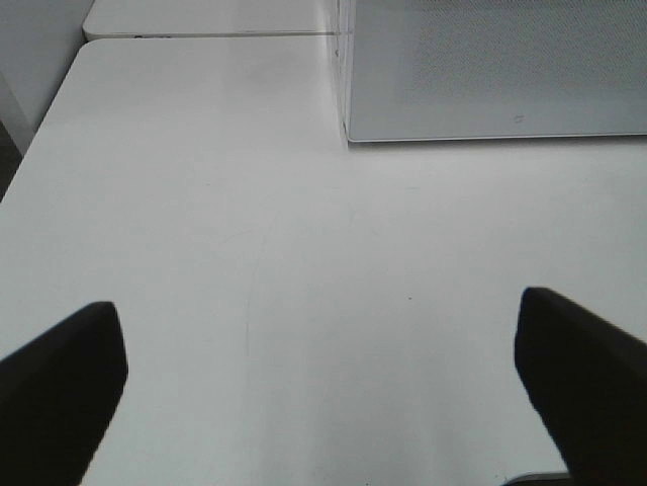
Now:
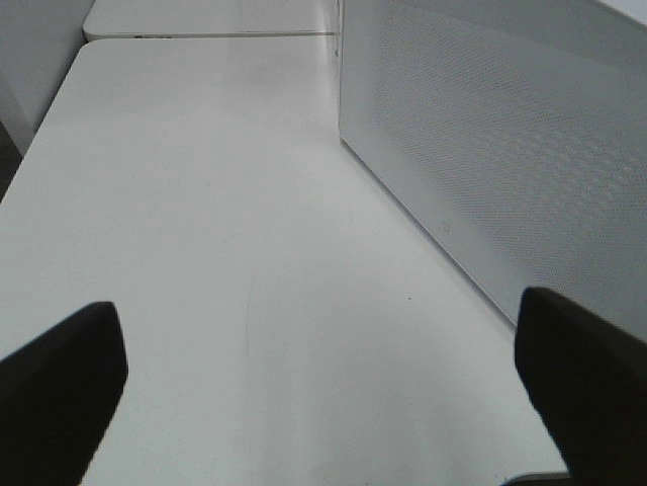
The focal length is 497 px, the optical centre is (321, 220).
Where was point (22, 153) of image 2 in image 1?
[22, 153]
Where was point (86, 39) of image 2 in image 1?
[86, 39]
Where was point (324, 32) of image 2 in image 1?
[324, 32]
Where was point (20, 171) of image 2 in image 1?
[20, 171]
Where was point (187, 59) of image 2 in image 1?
[187, 59]
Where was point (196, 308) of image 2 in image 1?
[197, 308]
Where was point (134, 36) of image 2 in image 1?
[134, 36]
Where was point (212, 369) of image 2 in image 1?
[213, 369]
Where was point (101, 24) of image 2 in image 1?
[101, 24]
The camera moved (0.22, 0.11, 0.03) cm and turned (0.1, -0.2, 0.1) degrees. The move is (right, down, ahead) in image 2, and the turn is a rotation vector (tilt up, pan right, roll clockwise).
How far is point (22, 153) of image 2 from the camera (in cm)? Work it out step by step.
Same point in image 1: (22, 153)
Lens distortion: small
Corrected for the turn = (22, 153) rotated by (-0.1, 0.2, -0.1) degrees = (24, 155)
Shift in x = 24 - 22 = 2 px, too small to triangulate
Depth ~ 59.3 cm
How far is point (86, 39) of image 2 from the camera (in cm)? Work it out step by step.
Same point in image 1: (86, 39)
Lens distortion: small
Corrected for the turn = (86, 39) rotated by (-0.1, 0.2, -0.1) degrees = (88, 41)
Shift in x = 88 - 86 = 2 px, too small to triangulate
Depth ~ 71.7 cm
